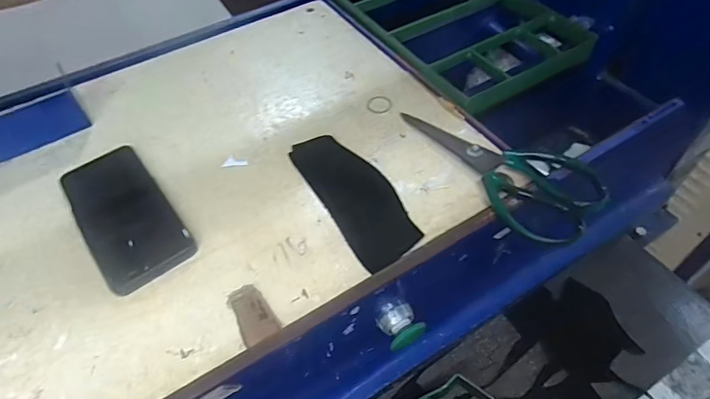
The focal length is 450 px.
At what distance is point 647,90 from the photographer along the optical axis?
0.62 m

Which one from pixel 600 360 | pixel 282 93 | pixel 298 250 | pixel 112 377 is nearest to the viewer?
pixel 112 377

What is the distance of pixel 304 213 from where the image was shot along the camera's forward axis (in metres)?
0.42

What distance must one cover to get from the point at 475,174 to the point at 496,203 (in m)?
0.05

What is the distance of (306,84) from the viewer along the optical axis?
52.9 cm

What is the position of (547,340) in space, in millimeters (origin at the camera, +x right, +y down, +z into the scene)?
(269, 197, 626)

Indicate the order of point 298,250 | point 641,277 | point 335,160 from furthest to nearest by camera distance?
point 641,277
point 335,160
point 298,250

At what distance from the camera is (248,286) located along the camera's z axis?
372 mm

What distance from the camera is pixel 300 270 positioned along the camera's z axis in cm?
38.0

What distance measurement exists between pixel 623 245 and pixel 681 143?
0.597 feet

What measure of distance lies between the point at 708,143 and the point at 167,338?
726 mm

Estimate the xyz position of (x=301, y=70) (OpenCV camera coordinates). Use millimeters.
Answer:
(-65, -157, 547)

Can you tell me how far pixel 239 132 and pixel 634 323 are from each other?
60.0 cm

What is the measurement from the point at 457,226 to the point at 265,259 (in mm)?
172

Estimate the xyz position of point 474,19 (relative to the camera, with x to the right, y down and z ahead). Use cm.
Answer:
(17.7, -26.6, 66.5)

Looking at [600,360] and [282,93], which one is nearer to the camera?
[282,93]

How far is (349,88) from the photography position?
52.5 cm

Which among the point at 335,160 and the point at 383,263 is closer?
the point at 383,263

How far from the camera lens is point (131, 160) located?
45.6cm

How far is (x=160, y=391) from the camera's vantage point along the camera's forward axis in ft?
1.06

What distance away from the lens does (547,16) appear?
0.57 metres

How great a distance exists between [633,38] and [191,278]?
0.63m
